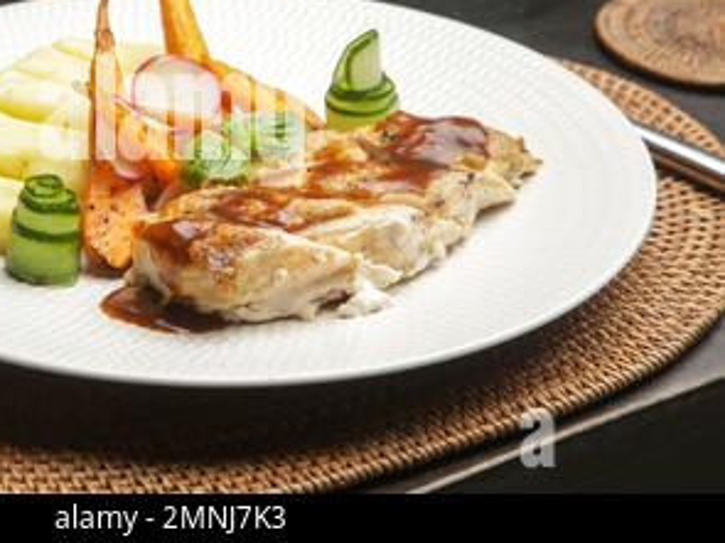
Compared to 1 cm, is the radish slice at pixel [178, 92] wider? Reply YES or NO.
YES
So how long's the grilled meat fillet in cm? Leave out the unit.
12.5
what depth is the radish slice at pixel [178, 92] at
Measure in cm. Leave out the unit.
96.9
